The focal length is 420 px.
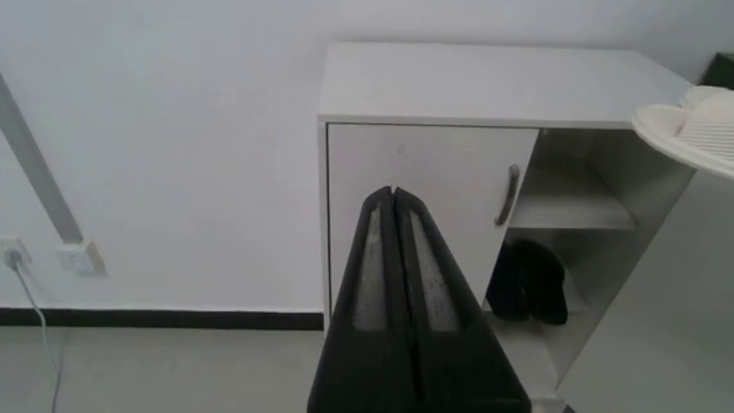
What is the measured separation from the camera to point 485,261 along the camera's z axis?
584 mm

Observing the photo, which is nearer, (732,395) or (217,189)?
(732,395)

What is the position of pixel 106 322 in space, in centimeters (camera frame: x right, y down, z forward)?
(-66.7, 29.6, 104.3)

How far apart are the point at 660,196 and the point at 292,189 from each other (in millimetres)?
602

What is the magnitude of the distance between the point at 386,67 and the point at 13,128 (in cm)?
65.4

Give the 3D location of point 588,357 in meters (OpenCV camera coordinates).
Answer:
(0.394, 0.269, 0.746)

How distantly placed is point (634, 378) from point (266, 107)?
0.759 meters

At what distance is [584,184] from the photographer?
0.734 m

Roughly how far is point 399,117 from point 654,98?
319mm

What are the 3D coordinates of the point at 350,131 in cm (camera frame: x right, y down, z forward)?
(-1.8, -7.7, 44.0)

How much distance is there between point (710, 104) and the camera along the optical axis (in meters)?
0.268

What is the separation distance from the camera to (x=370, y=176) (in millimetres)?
476

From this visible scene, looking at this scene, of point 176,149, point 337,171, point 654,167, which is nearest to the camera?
point 337,171

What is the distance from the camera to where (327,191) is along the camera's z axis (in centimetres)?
47.9

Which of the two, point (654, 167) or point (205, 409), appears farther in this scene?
point (205, 409)

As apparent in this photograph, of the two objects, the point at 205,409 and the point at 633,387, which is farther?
the point at 205,409

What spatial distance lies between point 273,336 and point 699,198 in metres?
0.913

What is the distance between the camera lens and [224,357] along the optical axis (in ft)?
3.328

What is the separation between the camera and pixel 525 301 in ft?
2.505

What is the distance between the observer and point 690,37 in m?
0.678

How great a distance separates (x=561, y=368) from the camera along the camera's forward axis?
2.817 ft

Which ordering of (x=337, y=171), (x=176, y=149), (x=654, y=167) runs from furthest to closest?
(x=176, y=149)
(x=654, y=167)
(x=337, y=171)

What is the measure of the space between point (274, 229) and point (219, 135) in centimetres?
23.1
